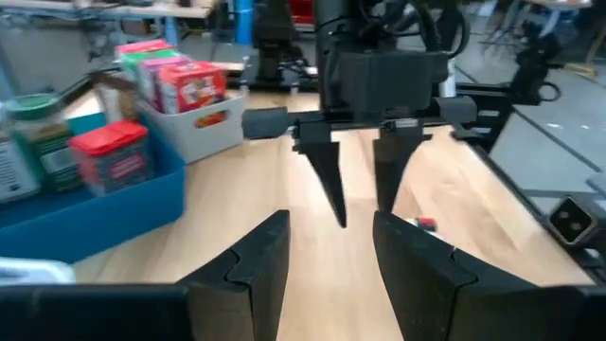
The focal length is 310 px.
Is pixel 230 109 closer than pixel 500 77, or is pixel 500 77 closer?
pixel 230 109

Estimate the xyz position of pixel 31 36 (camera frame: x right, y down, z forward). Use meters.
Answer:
(-3.222, -1.612, 3.576)

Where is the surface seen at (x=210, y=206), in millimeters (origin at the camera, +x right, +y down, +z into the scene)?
(-114, 40, 368)

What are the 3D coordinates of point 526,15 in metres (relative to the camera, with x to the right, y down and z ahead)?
(2.986, -2.130, 4.092)

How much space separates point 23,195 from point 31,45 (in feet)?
13.833

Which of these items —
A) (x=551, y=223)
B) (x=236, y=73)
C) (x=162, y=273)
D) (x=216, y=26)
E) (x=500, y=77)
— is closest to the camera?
(x=162, y=273)

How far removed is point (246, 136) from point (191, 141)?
0.744 feet

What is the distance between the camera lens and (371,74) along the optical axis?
17.2 centimetres

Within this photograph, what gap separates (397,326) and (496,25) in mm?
5852

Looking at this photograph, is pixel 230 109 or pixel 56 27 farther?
pixel 56 27

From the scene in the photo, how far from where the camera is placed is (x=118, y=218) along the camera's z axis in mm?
296

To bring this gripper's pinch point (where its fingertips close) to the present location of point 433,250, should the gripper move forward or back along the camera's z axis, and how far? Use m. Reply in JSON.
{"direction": "back", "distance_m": 0.037}

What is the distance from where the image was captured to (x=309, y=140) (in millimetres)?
227

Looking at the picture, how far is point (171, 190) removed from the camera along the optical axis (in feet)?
1.047

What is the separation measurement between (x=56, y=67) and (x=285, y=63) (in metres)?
3.285

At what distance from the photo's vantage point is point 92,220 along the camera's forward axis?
0.916 ft

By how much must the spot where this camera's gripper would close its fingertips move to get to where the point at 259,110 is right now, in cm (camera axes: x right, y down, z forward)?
(-4.3, -6.4, 10.9)

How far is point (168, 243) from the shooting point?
12.55 inches

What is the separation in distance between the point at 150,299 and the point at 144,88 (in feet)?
1.461

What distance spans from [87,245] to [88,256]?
0.048ft

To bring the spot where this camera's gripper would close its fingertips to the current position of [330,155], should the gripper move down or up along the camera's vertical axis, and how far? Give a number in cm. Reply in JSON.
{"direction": "up", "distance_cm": 3.2}

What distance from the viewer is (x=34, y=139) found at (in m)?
0.322

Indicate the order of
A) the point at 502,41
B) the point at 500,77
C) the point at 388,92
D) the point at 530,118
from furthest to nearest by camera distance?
the point at 502,41 → the point at 500,77 → the point at 530,118 → the point at 388,92

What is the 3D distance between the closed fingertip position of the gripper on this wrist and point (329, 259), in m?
0.221

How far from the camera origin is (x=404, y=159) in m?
0.245

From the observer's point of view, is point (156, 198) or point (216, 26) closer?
point (156, 198)

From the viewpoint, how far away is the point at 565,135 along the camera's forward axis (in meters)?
2.416
